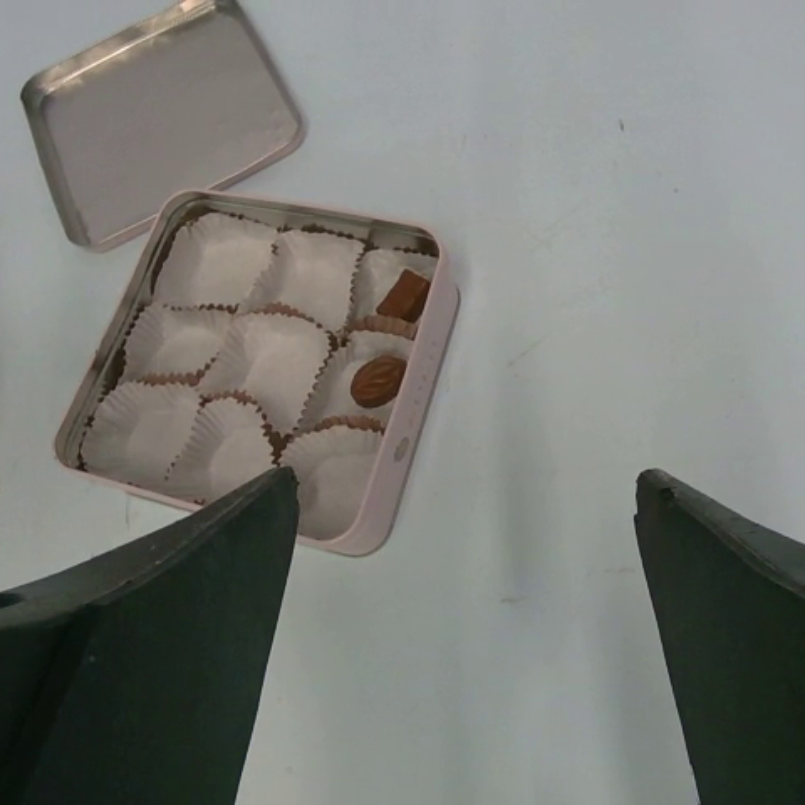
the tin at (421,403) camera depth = 37.0 cm.
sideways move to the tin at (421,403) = Left: 2.5 cm.
